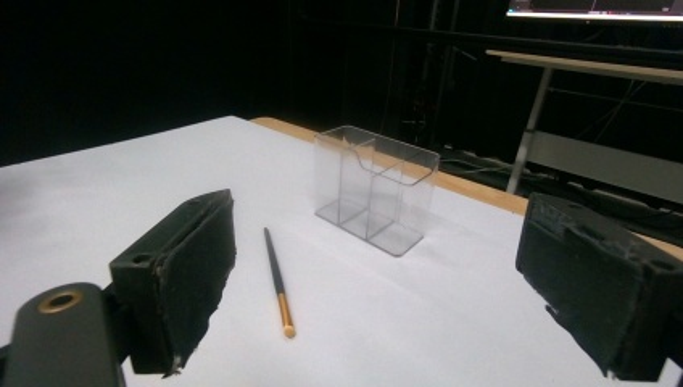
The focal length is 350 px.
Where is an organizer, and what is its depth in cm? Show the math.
Position in the image: (361, 207)
Edges: (316, 172), (428, 208)
Apparent size = √((428 - 316)² + (208 - 172)²) = 118 px
Physical size ≈ 13.2 cm
Depth = focal length · physical size / apparent size = 350 · 13.2 / 118 = 39.2 cm
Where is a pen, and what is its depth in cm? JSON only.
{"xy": [287, 326], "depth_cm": 27.7}
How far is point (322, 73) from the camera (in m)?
1.597
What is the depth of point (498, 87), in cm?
196.9
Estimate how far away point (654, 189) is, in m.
1.391
